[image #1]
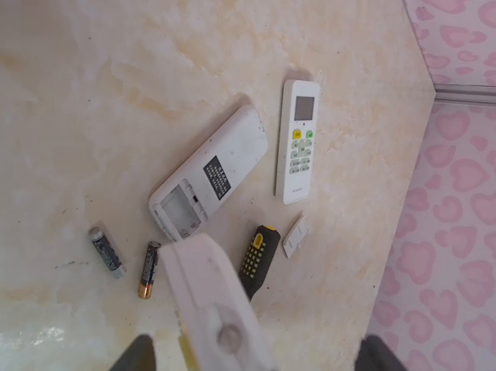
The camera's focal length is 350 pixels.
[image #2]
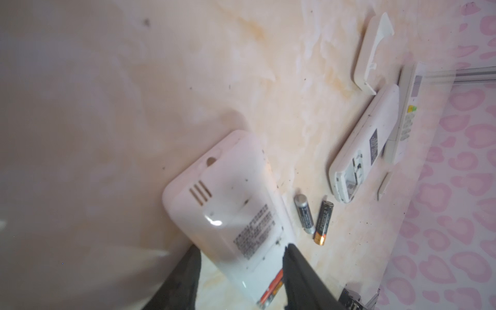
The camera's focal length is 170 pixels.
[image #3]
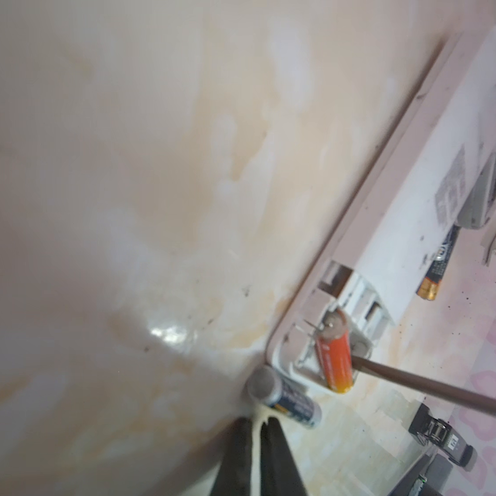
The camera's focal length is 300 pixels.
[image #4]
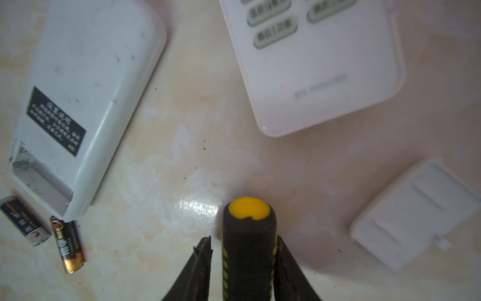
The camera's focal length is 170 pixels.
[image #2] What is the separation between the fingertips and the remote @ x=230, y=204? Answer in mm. ~33 millimetres.
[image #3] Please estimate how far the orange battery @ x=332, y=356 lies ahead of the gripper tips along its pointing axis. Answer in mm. ~9 millimetres.
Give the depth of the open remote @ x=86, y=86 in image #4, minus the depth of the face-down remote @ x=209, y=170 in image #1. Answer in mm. -214 millimetres.
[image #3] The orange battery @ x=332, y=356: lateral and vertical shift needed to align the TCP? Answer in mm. 25 millimetres right, 23 millimetres up.
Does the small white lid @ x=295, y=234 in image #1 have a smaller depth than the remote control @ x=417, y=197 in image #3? No.
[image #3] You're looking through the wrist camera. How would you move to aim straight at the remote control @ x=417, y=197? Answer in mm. 52 millimetres right, 64 millimetres up.
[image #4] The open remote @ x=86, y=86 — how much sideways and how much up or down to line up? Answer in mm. 74 millimetres left, 77 millimetres up.
